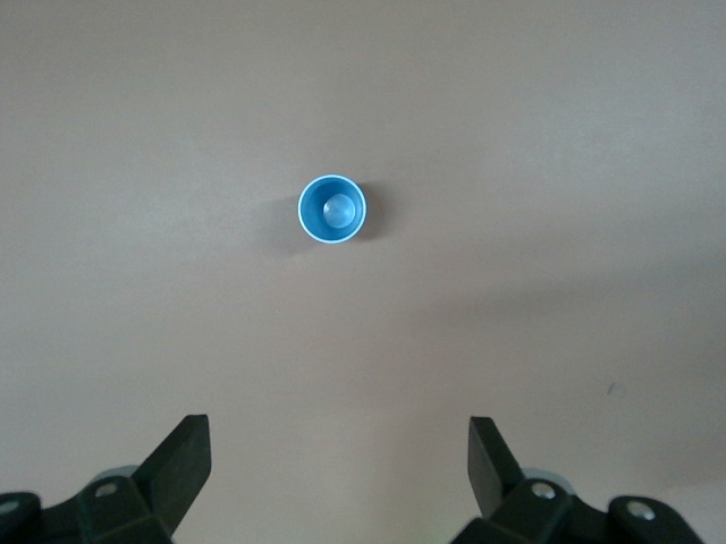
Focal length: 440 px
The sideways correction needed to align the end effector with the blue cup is 3.6cm to the left.
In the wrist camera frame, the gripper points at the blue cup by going up.
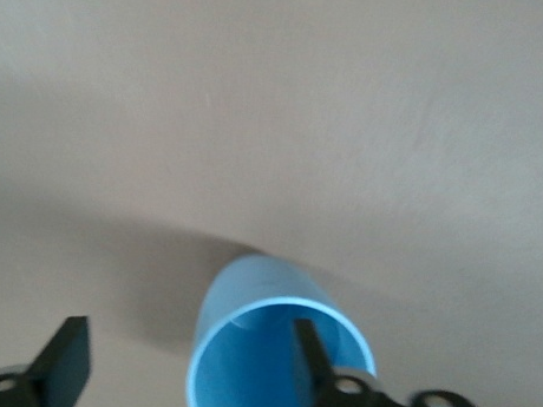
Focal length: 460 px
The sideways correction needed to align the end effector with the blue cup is 2.3cm to the right.
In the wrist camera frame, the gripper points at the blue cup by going down.
